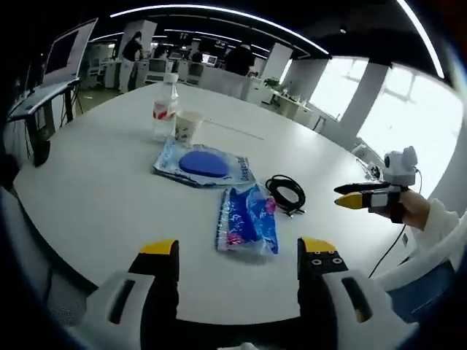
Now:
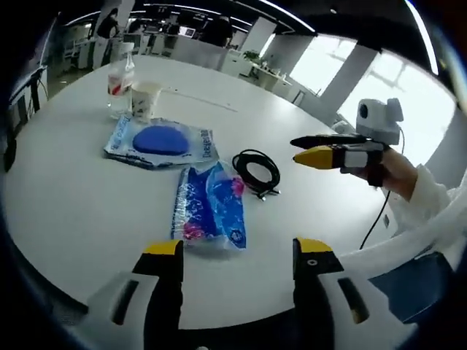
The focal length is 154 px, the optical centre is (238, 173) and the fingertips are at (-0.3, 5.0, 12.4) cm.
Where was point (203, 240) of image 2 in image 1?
[242, 246]
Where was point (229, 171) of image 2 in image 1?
[264, 192]
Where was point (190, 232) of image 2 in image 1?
[232, 240]
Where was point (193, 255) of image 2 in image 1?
[233, 259]
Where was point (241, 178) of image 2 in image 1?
[273, 198]
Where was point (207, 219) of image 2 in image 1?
[247, 230]
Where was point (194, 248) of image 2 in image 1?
[234, 253]
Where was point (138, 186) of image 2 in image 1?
[186, 200]
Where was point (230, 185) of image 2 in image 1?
[264, 204]
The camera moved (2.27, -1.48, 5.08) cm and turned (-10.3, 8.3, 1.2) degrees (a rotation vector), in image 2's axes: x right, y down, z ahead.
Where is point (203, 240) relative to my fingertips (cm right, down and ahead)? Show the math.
Match in image 1: (242, 246)
Lens distortion: small
Corrected for the turn = (242, 246) rotated by (10.3, -8.3, -1.2) degrees = (221, 215)
Disparity in y = 215 - 240 = -25 px
Pixels from centre = 215 - 173 = 42 px
Depth = (focal length · move down - pixels from centre · move ahead) / disparity = (154 · (-1.48) - 42 · 5.08) / (-25) = (-227.92 - 213.36) / (-25) = -441.28 / (-25) = 17.7 cm
Right of the camera ≈ -4.4 cm
Down from the camera ≈ 8.4 cm
Offset = (right, down, depth) - fingertips = (-4.4, 8.4, 17.7) - (-0.3, 5.0, 12.4) = (-4.1, 3.4, 5.3) cm
Is that point where the fingertips would close? no
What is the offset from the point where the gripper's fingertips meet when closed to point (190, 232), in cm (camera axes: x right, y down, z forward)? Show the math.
Match in image 1: (232, 240)
Lens distortion: too large to triangulate
Depth by eye ≈ 18.5 cm
Right of the camera ≈ -6.2 cm
Down from the camera ≈ 7.8 cm
Offset = (right, down, depth) - fingertips = (-6.2, 7.8, 18.5) - (-0.3, 5.0, 12.4) = (-5.9, 2.8, 6.1) cm
Is that point where the fingertips would close? no
